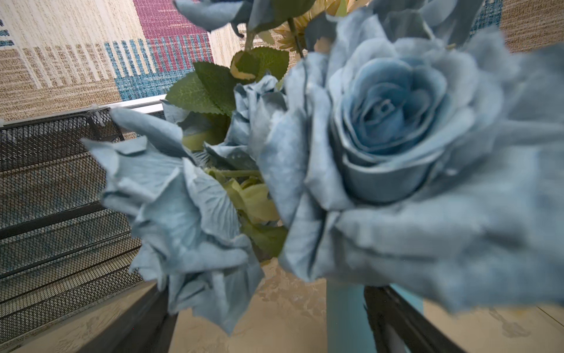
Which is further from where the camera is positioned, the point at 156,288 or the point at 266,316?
the point at 266,316

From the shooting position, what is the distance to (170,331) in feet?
0.283

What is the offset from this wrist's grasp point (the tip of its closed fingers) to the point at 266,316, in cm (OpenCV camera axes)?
(-1.2, 19.2, 25.8)

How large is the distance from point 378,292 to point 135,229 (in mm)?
98

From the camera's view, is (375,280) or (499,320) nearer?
(375,280)

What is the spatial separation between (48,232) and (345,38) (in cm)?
61.2

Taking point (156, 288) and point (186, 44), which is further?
point (186, 44)

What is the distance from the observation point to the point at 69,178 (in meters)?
0.401

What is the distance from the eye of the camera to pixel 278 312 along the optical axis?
13.99 inches

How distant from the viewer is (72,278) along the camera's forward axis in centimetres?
42.7

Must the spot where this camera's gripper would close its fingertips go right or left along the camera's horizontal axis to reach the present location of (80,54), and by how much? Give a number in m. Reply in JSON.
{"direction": "left", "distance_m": 0.358}

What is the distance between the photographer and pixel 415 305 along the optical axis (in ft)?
0.468

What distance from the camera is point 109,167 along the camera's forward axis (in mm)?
66

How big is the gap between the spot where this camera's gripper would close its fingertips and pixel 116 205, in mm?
73

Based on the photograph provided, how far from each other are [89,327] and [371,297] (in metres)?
0.567

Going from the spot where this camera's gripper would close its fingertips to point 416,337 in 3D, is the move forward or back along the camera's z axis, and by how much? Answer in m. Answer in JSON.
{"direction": "back", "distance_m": 0.034}

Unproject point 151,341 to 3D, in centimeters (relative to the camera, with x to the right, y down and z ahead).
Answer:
(-4.8, 6.4, 7.8)

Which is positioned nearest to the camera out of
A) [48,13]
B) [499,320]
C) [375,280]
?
[375,280]

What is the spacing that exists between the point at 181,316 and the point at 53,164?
371 millimetres

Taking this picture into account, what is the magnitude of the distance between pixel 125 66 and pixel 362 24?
0.489 m

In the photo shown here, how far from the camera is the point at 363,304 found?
150 millimetres

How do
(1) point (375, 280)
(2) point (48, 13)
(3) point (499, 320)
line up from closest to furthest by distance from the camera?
(1) point (375, 280) < (3) point (499, 320) < (2) point (48, 13)

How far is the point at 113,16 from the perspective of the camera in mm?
373

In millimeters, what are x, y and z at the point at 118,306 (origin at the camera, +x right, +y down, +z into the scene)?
(-333, 275, 427)

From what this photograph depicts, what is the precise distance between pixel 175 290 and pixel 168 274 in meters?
0.010

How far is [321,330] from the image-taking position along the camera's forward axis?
317 millimetres

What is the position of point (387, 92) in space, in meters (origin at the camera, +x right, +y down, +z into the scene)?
(0.038, -0.025, 0.066)
